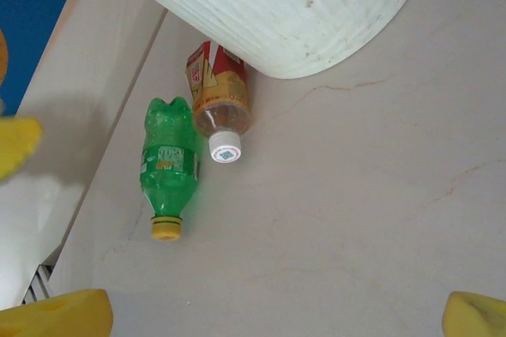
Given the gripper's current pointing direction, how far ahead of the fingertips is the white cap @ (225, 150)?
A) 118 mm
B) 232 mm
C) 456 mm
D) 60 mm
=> B
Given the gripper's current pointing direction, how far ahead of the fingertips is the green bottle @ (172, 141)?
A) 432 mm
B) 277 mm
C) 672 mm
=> B
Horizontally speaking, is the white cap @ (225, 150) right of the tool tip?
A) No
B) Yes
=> A
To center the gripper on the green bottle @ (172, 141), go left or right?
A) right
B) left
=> B
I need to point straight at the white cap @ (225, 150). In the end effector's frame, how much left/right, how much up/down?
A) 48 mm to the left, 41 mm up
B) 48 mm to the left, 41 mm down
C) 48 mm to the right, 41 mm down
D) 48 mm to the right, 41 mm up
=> B
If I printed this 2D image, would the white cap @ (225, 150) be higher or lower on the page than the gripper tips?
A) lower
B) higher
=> B
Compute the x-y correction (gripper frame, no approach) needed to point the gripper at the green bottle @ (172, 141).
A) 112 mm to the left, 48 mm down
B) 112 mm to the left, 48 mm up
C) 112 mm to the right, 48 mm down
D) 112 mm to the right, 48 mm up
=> A
